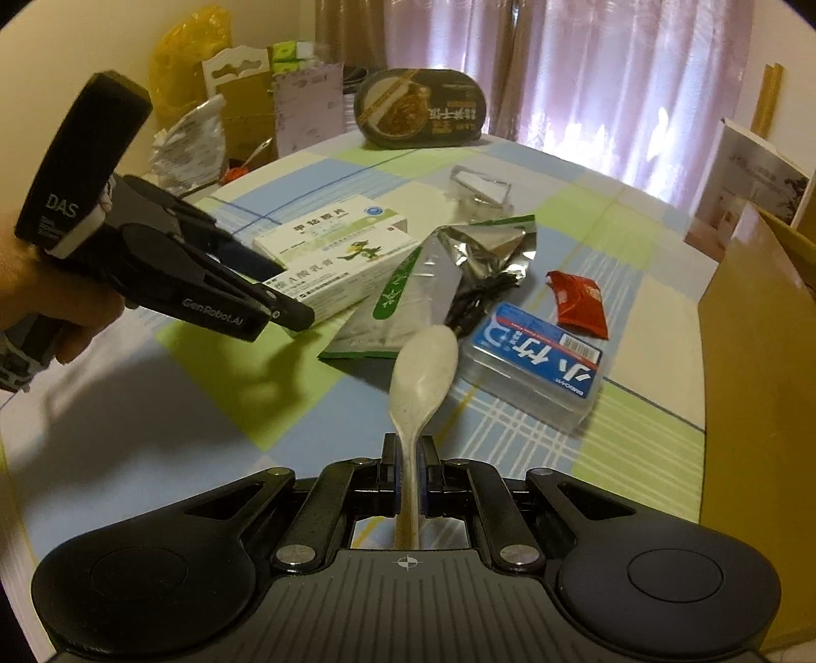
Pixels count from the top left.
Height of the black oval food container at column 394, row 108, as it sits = 11.4 cm.
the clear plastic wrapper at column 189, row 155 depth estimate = 90.4 cm.
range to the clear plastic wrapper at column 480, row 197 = 35.3 cm.
